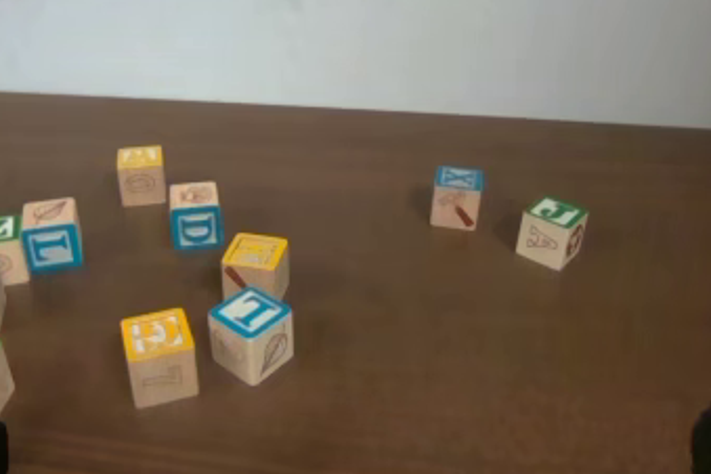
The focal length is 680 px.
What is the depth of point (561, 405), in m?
0.325
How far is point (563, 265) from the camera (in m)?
0.417
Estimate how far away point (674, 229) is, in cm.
46.2
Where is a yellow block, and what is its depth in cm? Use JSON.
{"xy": [154, 334], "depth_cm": 31.8}
